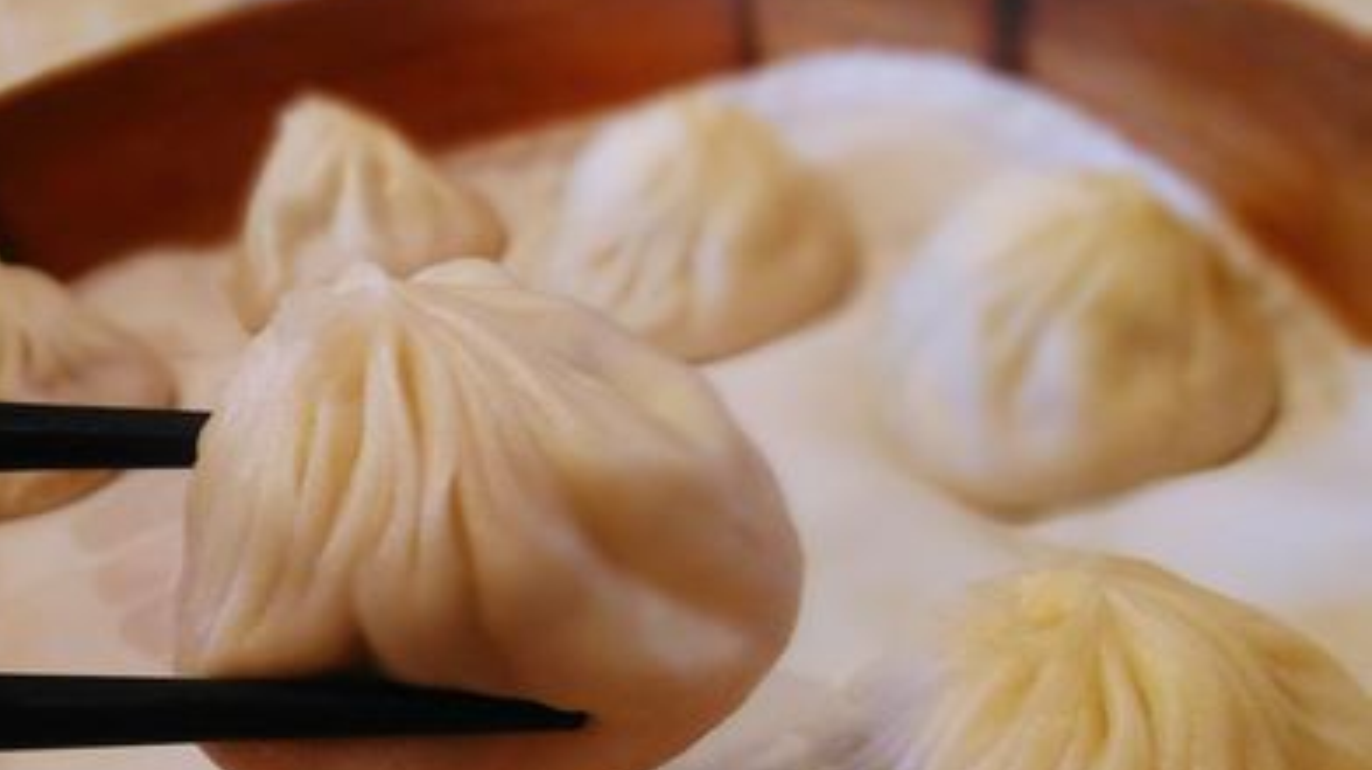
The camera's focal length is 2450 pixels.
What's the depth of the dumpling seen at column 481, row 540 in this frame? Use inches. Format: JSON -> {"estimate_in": 7.3}
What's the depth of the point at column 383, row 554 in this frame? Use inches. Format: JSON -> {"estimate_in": 7.3}
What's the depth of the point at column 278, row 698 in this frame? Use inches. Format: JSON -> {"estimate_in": 7.2}
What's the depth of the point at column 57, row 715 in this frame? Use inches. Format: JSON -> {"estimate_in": 6.9}
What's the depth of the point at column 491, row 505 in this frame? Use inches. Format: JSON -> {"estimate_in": 7.3}
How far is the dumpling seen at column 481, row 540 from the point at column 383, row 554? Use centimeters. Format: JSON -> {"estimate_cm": 0.8}
